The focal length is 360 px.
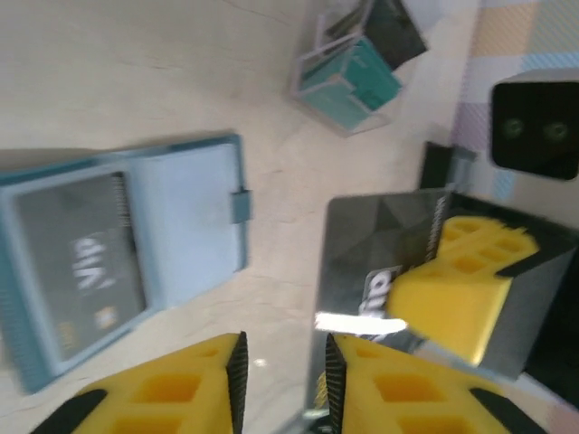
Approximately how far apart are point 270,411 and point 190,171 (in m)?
0.280

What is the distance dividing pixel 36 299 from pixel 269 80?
20.0cm

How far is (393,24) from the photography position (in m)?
0.272

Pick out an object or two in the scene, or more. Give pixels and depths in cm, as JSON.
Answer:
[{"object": "grey card", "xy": [81, 244], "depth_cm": 17.0}, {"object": "black card", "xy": [380, 235], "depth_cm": 11.6}, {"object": "open card holder", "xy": [194, 217], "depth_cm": 22.1}]

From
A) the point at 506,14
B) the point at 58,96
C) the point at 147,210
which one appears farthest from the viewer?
the point at 506,14

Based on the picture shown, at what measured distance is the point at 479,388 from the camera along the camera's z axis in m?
0.062

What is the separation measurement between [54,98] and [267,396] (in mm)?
318

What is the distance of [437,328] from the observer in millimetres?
124

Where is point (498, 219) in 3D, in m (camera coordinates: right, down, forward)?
(0.099, 0.001, 0.163)

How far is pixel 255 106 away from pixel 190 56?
0.061 meters

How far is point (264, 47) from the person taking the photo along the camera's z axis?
25.1cm

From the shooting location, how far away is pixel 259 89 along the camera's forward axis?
256 millimetres

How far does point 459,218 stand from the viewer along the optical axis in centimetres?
16.2

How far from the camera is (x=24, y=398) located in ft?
0.585

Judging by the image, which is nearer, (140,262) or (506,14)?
(140,262)

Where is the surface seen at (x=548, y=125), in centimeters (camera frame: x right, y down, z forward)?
(11.1, -3.9, 14.7)

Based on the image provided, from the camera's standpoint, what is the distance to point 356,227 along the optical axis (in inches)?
4.36

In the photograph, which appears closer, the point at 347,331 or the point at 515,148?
the point at 347,331
